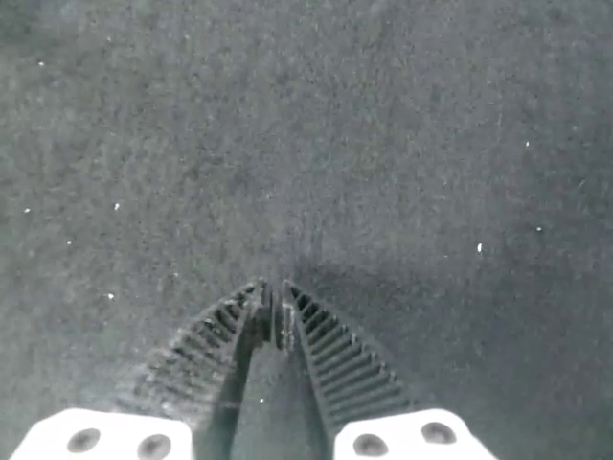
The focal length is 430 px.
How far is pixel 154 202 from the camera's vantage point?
0.139 metres

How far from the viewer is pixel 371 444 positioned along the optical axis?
7.6 cm

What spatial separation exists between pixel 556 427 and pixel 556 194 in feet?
0.239

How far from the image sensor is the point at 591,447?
5.28 inches

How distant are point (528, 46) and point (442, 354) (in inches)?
4.05

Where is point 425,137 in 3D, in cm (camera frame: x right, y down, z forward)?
(4.0, -2.8, 14.0)

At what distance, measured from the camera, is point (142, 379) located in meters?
0.089

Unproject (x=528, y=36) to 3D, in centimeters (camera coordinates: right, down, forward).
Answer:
(7.4, -6.1, 14.3)

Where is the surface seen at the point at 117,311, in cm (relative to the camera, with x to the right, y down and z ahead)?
(-5.7, 2.7, 13.6)

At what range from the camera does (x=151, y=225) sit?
5.44 inches

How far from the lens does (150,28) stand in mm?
143

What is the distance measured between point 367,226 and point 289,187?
0.028 m

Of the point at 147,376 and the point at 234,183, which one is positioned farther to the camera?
the point at 234,183

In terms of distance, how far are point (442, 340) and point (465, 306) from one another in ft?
0.042

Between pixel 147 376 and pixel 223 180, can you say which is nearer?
pixel 147 376

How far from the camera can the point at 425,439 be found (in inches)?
3.00

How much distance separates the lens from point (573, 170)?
140mm

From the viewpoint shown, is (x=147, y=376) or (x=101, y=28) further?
(x=101, y=28)

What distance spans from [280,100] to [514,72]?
0.077 meters

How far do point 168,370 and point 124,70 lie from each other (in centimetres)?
9.9

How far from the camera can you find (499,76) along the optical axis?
14.2cm
